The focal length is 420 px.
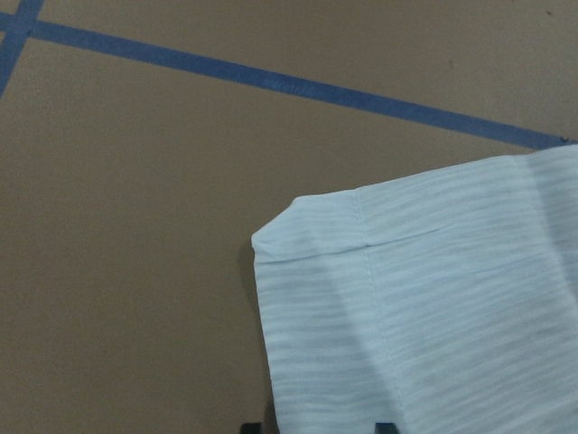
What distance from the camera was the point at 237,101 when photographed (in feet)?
0.64

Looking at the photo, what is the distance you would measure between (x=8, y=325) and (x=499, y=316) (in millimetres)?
196

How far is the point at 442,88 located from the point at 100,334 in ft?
0.62

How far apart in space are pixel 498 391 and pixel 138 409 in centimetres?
14.0

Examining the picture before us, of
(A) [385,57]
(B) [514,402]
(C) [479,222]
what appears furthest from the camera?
(A) [385,57]

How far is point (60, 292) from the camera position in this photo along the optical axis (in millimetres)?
164

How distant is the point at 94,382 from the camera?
15.7cm

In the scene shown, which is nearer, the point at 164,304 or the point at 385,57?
the point at 164,304

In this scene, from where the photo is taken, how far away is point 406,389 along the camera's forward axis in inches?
6.43

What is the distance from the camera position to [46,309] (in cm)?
16.2

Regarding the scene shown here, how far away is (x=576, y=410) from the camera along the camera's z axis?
0.549ft

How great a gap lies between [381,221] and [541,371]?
88 millimetres

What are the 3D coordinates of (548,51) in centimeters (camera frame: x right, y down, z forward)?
(13.6, -8.8, 21.9)

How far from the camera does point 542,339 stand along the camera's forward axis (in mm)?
174

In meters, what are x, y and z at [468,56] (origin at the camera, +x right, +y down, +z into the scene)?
(0.091, -0.083, 0.213)

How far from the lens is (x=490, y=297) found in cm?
17.7

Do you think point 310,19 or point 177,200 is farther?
point 310,19

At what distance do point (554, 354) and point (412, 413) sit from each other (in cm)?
6.7

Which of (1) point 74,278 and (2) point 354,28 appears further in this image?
(2) point 354,28

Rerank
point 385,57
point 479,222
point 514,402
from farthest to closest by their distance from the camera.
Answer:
point 385,57 → point 479,222 → point 514,402

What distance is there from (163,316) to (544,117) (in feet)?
0.66

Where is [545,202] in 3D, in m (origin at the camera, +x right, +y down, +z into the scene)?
(0.117, -0.008, 0.192)

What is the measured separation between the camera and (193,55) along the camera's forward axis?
0.649 ft
